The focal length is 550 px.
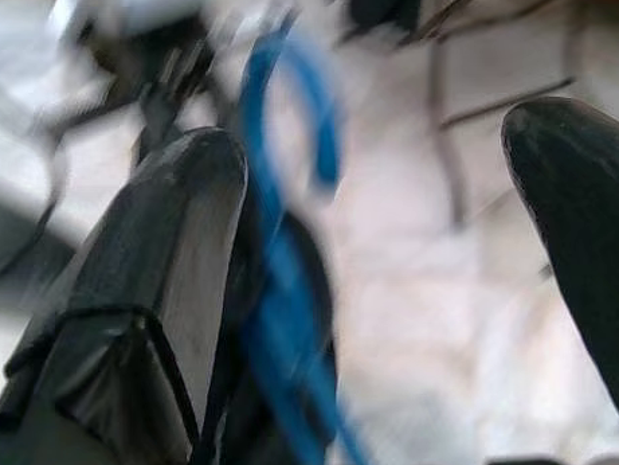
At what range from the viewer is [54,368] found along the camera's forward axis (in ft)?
0.215

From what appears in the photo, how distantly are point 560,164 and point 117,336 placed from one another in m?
0.066

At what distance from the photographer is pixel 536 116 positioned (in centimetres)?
9.0

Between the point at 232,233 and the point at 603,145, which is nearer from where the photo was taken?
the point at 603,145

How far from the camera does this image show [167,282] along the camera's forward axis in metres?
0.065

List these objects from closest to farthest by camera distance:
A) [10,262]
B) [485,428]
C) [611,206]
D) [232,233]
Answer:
[611,206]
[232,233]
[10,262]
[485,428]

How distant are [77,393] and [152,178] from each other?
1.14 inches

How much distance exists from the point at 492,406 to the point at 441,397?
0.089 m

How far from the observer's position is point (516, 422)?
92.6cm

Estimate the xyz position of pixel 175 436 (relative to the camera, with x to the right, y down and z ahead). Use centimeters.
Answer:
(-1.7, 2.6, 7.3)

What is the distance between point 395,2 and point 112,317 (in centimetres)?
86.3

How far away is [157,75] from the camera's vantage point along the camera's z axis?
0.230 m

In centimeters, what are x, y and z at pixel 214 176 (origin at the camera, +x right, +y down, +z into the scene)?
(-1.5, -0.9, 8.5)

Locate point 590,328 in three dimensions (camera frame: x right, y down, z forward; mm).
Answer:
(40, 14, 77)

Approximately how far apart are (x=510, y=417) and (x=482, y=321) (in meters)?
0.172

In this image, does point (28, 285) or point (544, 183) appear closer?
point (544, 183)

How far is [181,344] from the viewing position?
69mm

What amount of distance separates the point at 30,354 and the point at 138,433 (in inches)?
0.65

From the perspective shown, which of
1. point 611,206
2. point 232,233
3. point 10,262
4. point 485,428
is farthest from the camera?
point 485,428

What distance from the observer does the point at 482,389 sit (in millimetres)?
953

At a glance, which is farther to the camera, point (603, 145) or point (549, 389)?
point (549, 389)

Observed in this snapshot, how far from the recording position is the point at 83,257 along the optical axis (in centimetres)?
6.9

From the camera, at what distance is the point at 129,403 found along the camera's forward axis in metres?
0.068
